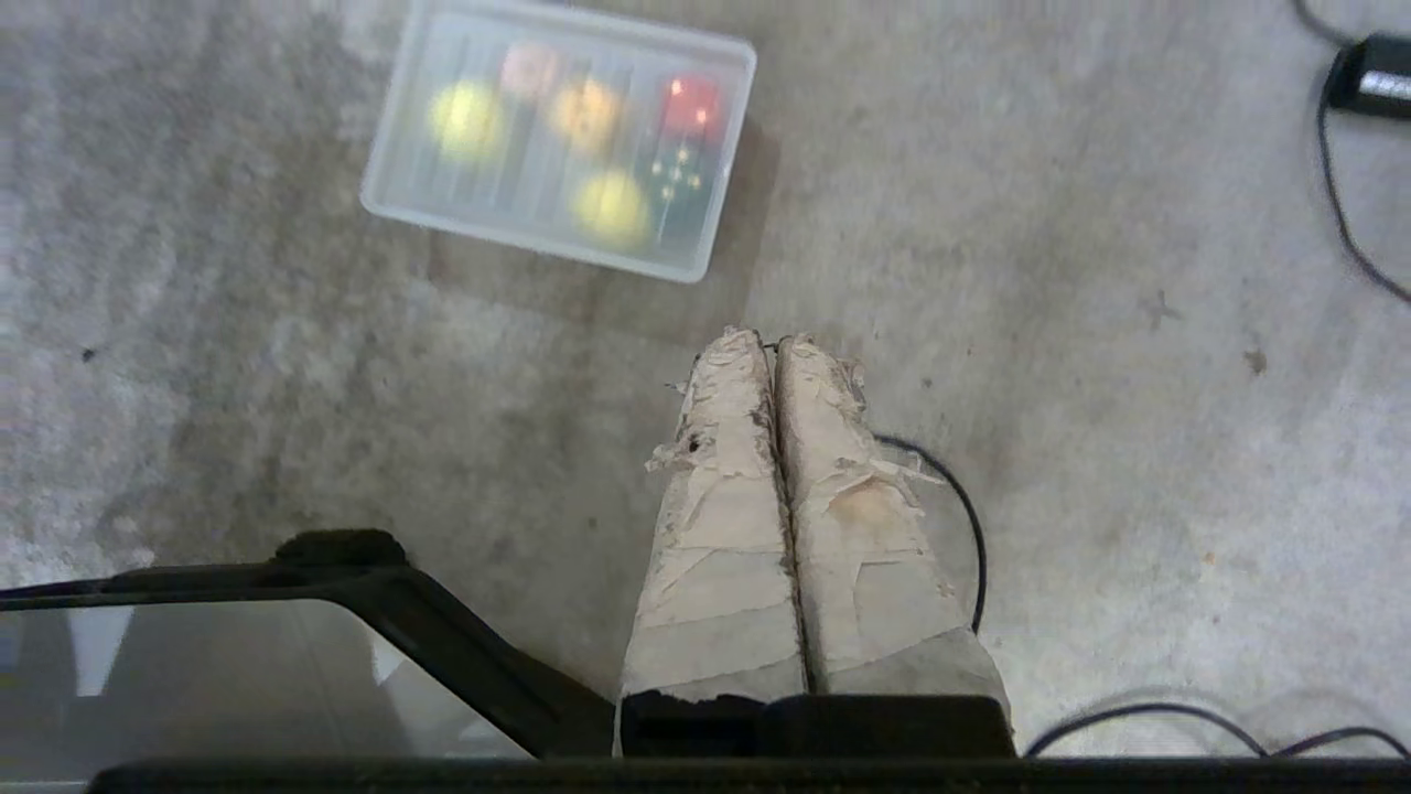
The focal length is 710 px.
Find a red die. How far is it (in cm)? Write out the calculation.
Pixel: (692, 119)
Endpoints: (691, 137), (698, 75)
Apparent span = sqrt((698 - 691)^2 + (137 - 75)^2) = 62 px
Real span: about 4.6 cm
Depth = focal length * real span / apparent span = 710 * 4.6 / 62 = 52.7 cm
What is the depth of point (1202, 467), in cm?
55.1
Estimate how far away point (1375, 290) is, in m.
0.548
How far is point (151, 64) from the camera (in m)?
0.629
